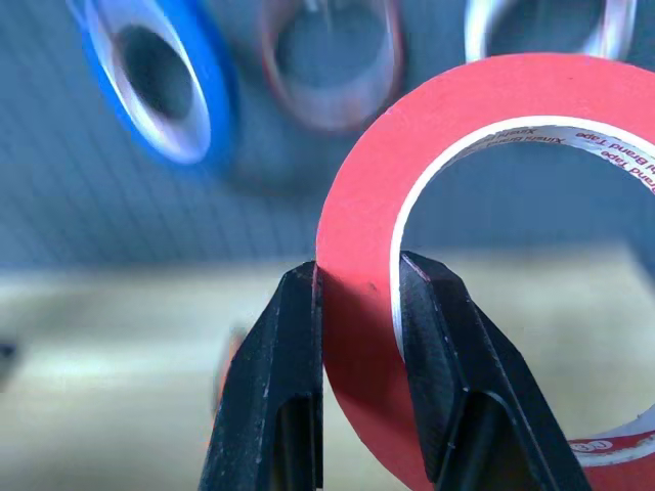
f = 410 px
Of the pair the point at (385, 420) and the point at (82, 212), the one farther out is the point at (82, 212).
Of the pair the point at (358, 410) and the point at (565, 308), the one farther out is the point at (565, 308).
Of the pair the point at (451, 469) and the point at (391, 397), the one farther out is the point at (391, 397).
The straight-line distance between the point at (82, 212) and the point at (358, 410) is 386 mm.
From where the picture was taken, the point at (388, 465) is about 83 mm away.
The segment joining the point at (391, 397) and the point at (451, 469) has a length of 21 mm.
